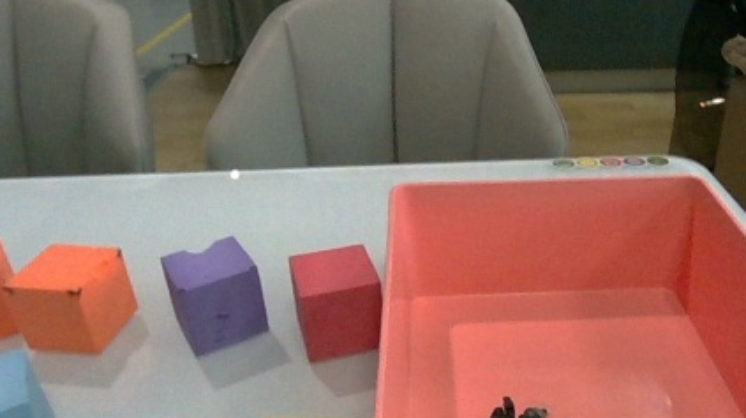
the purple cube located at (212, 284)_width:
6.6 cm
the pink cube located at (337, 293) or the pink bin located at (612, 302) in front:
the pink cube
